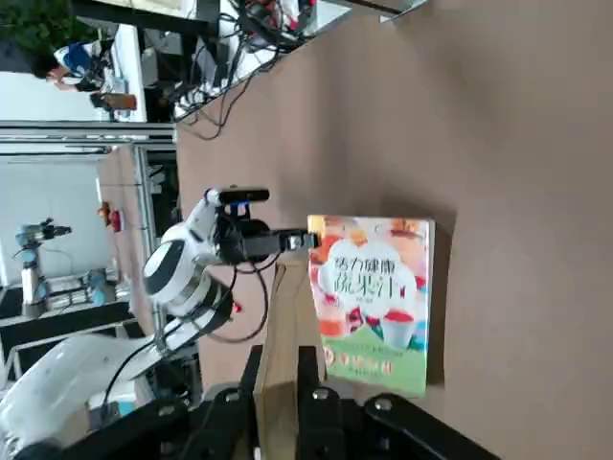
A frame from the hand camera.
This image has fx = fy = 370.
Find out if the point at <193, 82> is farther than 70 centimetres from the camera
Yes.

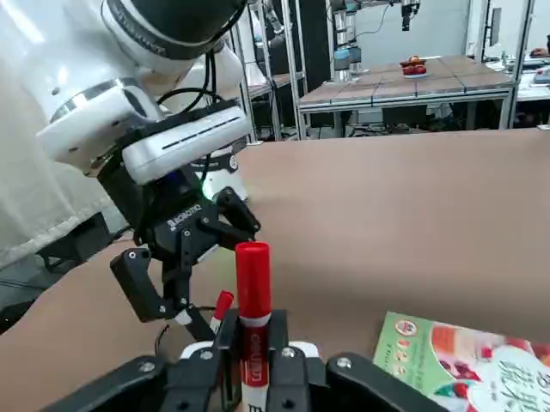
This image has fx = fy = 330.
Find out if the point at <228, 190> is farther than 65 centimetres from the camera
No.

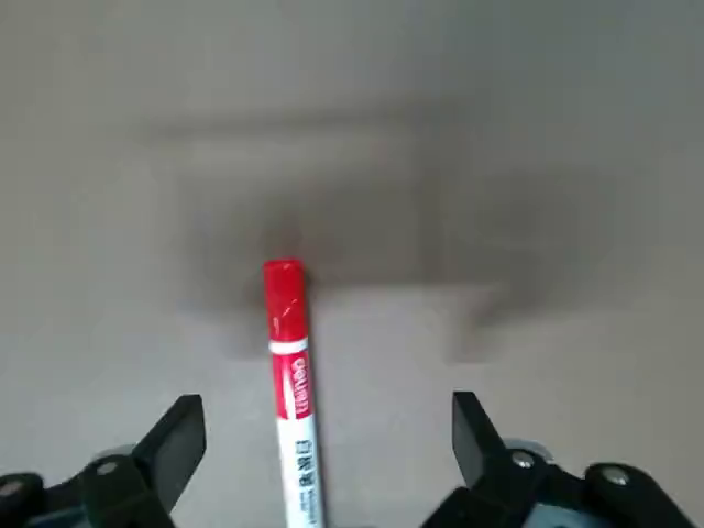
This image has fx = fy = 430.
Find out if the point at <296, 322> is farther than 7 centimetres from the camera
Yes.

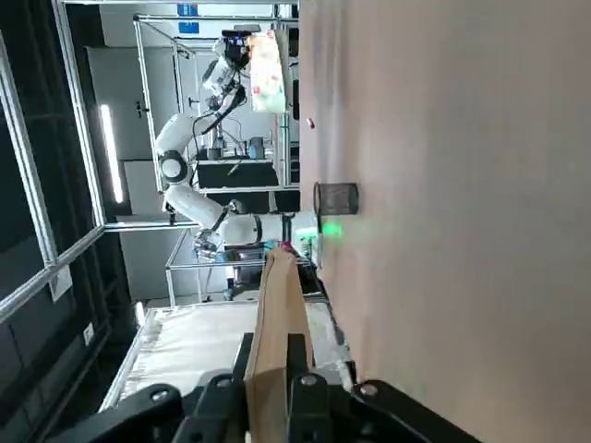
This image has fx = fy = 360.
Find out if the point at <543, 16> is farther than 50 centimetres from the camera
No.

